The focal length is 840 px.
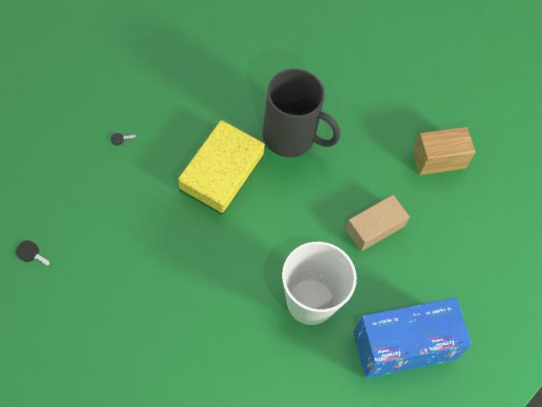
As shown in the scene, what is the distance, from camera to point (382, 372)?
1074mm

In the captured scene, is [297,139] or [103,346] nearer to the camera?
[103,346]

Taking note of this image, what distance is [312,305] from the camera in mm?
1118

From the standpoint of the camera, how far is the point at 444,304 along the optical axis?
3.472 feet

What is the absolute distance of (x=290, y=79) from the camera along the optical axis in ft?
3.827

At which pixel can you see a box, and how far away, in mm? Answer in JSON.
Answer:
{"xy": [377, 222], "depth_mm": 1144}

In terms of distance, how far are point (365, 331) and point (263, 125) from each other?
0.340 m

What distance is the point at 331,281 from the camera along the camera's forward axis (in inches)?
43.80

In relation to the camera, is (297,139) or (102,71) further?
(102,71)

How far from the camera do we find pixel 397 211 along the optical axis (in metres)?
1.153

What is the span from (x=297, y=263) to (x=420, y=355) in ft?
0.628

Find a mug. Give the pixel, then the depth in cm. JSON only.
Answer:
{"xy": [295, 100], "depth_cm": 121.5}

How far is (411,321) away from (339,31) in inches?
19.76

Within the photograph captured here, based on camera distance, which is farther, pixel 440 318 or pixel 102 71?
pixel 102 71

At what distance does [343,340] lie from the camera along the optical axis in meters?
1.104

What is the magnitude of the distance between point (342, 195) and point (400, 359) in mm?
269

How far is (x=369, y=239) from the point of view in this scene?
1.133 metres

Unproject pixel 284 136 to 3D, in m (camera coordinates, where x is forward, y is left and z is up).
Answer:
(1.164, -0.018, 0.093)

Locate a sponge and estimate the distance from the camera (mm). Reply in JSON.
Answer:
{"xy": [221, 167], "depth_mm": 1162}

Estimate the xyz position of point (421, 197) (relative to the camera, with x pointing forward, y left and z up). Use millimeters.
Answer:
(1202, -215, 8)
